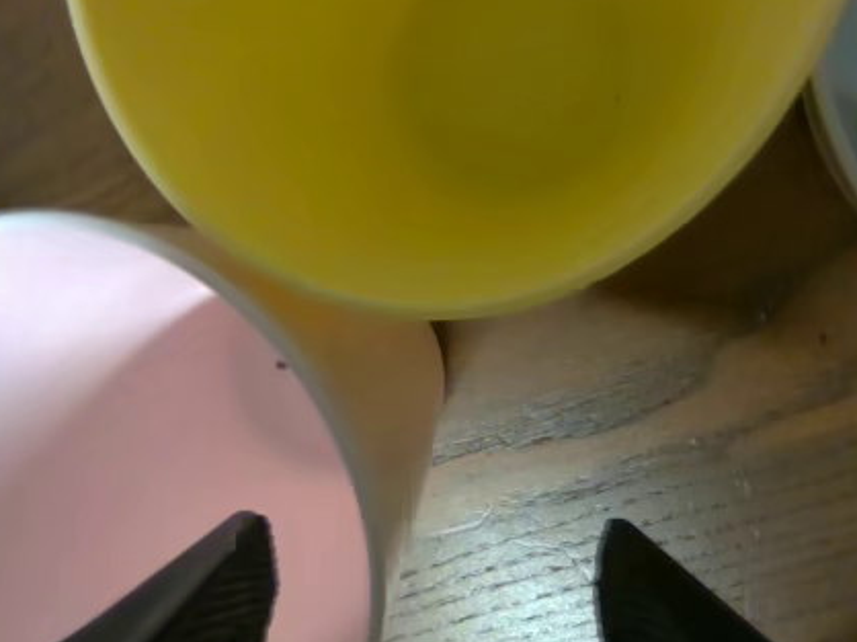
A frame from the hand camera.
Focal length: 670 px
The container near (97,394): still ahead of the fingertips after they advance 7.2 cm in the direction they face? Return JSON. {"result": false}
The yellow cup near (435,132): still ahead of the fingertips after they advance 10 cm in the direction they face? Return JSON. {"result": false}
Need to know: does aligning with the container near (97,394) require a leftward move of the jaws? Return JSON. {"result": true}
